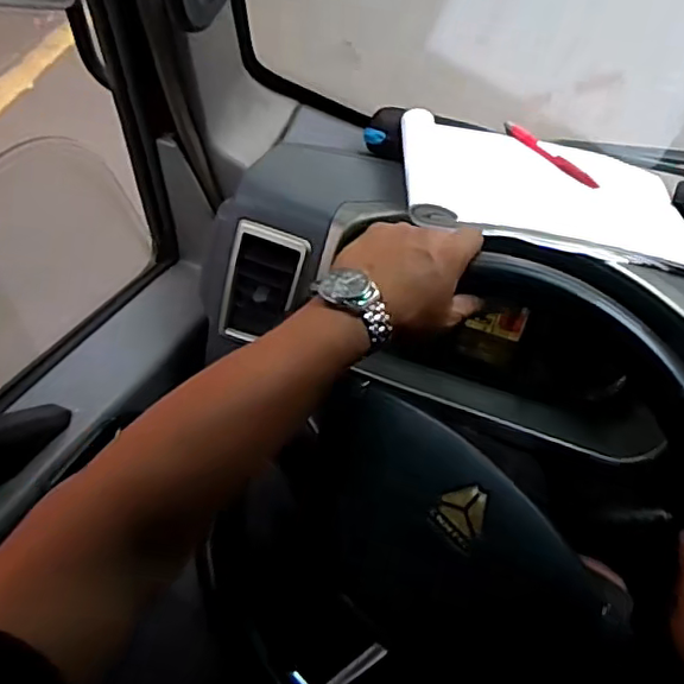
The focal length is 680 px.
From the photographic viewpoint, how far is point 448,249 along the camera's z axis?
529 millimetres

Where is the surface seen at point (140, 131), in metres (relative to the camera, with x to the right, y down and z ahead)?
(-0.214, -0.224, 0.723)

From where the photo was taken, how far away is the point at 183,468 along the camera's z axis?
0.398 m

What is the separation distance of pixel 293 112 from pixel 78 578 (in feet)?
2.086

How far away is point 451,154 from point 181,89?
0.294 metres

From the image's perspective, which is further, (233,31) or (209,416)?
(233,31)

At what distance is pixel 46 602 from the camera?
13.39 inches

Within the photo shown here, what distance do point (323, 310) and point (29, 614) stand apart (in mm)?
262

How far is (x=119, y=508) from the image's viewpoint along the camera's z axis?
0.376 metres

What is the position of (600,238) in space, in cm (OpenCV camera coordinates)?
(27.0, -10.9, 71.1)

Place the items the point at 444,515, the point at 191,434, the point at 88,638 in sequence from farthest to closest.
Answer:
1. the point at 444,515
2. the point at 191,434
3. the point at 88,638

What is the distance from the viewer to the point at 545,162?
0.766m

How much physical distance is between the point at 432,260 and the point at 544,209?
0.885 feet

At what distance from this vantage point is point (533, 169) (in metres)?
0.760

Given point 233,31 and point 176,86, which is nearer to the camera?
point 176,86

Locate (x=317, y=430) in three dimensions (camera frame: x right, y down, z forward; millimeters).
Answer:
(-19, 70, 541)

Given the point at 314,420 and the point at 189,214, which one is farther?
the point at 189,214

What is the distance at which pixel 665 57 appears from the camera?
828 mm

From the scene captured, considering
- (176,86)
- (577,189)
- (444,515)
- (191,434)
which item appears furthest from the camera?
(577,189)

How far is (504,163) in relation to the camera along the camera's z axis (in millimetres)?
759

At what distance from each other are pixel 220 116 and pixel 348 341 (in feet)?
1.297

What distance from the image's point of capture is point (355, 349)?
1.592ft

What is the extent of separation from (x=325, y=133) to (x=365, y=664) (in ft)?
2.011
